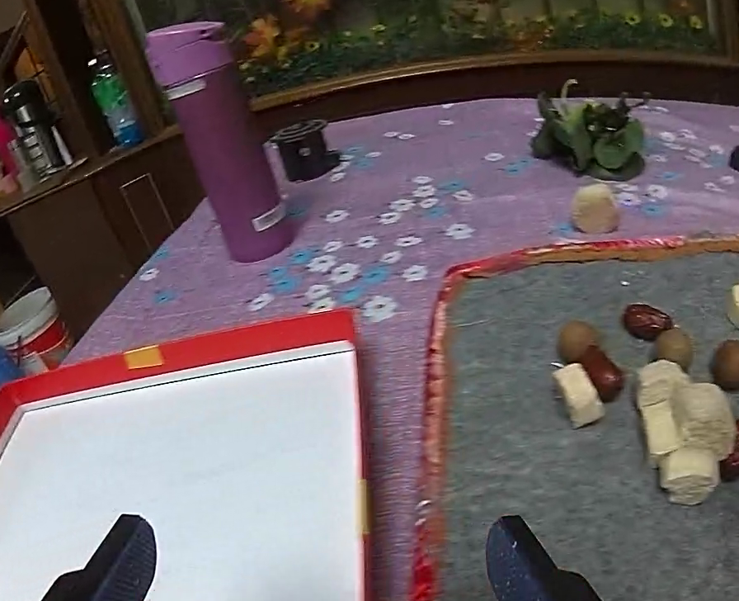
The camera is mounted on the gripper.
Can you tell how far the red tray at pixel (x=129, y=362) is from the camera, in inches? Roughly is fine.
Roughly 12 inches

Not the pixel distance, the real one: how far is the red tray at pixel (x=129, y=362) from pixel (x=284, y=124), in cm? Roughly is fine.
Roughly 123 centimetres

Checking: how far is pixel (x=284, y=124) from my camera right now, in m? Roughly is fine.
Roughly 1.39 metres

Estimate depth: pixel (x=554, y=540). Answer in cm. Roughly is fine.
Roughly 17 centimetres

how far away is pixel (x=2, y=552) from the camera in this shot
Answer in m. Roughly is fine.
Roughly 0.20 metres

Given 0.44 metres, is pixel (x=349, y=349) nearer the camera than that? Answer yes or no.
Yes

